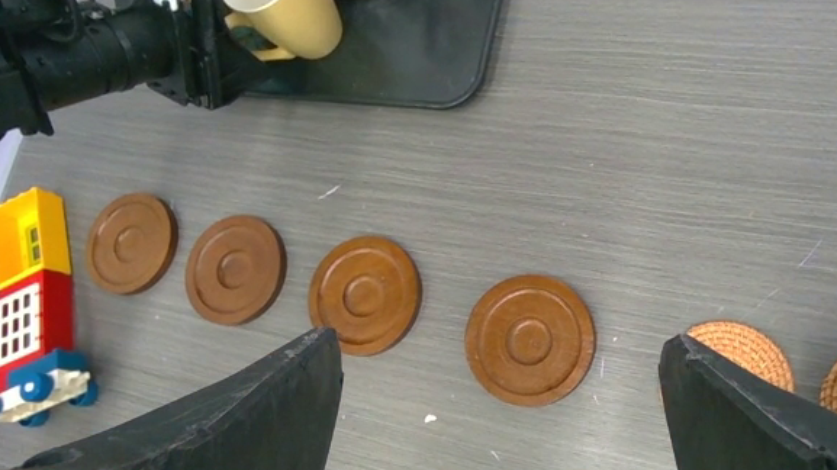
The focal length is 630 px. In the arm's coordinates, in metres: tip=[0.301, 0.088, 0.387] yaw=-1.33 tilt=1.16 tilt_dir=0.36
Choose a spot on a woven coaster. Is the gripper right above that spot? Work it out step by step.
Woven coaster: pixel (734, 340)
Spot straight below the gripper: (621, 411)
Gap right in the picture ≈ 0.089 m
Gap up in the picture ≈ 0.052 m
Picture right, in the arm's axes = (cos(yaw), sin(yaw)) = (cos(-1.33), sin(-1.33)) = (0.238, -0.971)
Picture up, in the arm's axes = (-sin(yaw), cos(yaw)) = (0.971, 0.238)
Move = gap right * picture right + gap up * picture up = 0.089 * (0.238, -0.971) + 0.052 * (0.971, 0.238) = (0.072, -0.074) m
Target = tip + move = (0.301, 0.088) + (0.072, -0.074) = (0.373, 0.014) m
Length of the move = sqrt(0.072^2 + (-0.074)^2) = 0.103 m
Lined up (within 0.02 m)? 0.103 >= 0.02, so no
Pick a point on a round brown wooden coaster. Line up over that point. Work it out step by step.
Round brown wooden coaster: pixel (530, 338)
Spot straight below the gripper: (621, 411)
Gap right in the picture ≈ -0.073 m
Gap up in the picture ≈ 0.060 m
Picture right, in the arm's axes = (cos(yaw), sin(yaw)) = (cos(-1.33), sin(-1.33)) = (0.238, -0.971)
Picture up, in the arm's axes = (-sin(yaw), cos(yaw)) = (0.971, 0.238)
Move = gap right * picture right + gap up * picture up = -0.073 * (0.238, -0.971) + 0.060 * (0.971, 0.238) = (0.041, 0.085) m
Target = tip + move = (0.301, 0.088) + (0.041, 0.085) = (0.342, 0.173) m
Length of the move = sqrt(0.041^2 + 0.085^2) = 0.094 m
Lined up to begin with (within 0.02 m)? 0.094 >= 0.02, so no
